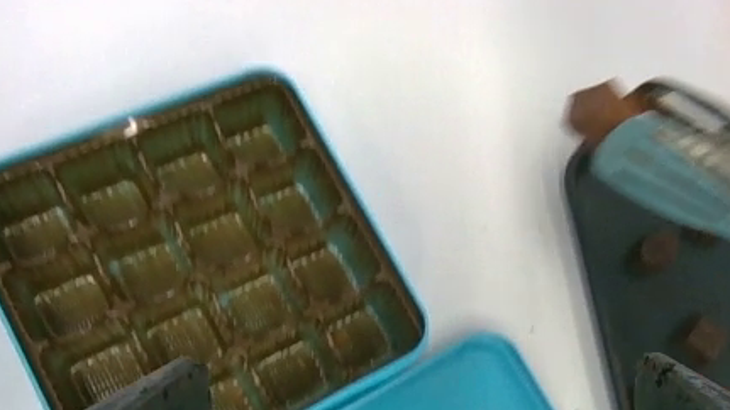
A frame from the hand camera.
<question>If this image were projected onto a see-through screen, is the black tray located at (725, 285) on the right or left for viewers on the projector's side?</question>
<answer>Right</answer>
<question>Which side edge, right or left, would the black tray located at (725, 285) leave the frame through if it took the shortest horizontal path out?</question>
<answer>Right</answer>
